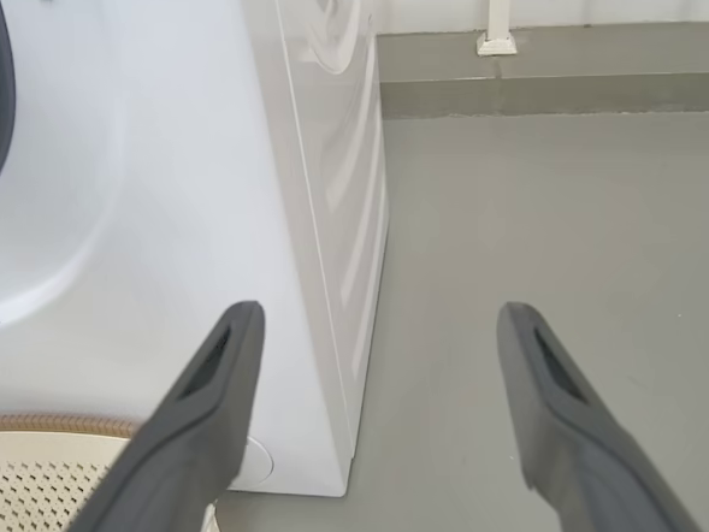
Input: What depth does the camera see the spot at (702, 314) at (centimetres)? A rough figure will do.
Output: 62
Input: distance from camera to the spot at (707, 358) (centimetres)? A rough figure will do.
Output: 58
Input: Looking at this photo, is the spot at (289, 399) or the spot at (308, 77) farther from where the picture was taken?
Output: spot at (289, 399)
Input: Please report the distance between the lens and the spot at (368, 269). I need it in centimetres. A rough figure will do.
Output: 61
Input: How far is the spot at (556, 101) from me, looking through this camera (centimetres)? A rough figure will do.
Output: 98
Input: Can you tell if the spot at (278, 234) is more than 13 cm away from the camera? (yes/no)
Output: yes
